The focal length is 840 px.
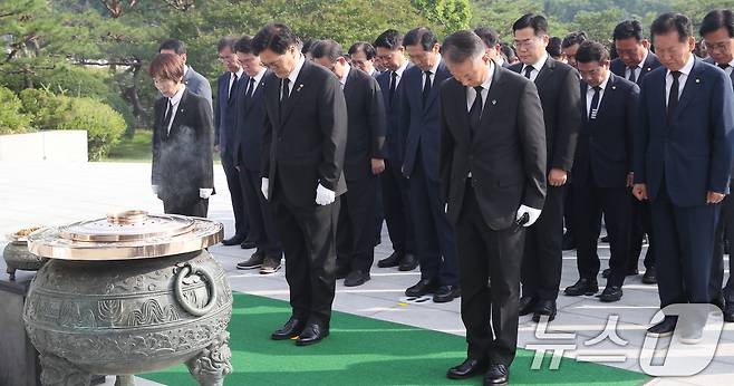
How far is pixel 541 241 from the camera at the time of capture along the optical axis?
5172 millimetres

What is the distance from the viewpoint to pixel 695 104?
459 centimetres

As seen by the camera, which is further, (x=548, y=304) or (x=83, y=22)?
(x=83, y=22)

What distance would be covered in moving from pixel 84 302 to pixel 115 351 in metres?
0.22

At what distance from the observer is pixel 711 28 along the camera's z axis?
5098mm

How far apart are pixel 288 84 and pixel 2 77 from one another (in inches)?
764

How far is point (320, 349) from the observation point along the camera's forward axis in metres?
4.69

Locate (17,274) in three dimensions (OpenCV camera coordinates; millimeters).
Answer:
(-1922, 451, 4617)

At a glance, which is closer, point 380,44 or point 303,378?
point 303,378

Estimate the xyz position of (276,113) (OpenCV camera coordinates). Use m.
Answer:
(-0.52, -0.46, 4.84)

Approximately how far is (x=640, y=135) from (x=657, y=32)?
2.16 feet

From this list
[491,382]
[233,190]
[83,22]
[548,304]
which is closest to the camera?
[491,382]

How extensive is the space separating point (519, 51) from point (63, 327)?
10.4ft

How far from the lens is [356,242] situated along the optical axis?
20.7 feet

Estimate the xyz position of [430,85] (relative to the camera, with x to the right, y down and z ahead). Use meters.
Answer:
(0.44, -0.75, 5.85)

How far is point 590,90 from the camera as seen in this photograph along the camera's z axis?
5621mm

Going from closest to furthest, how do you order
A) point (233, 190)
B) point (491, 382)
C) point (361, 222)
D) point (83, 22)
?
point (491, 382)
point (361, 222)
point (233, 190)
point (83, 22)

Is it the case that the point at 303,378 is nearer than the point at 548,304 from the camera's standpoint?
Yes

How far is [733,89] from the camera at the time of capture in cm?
483

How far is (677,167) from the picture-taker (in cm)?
464

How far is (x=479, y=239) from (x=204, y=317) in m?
1.44

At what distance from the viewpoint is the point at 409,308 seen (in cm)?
547

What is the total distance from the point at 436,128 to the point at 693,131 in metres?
1.78
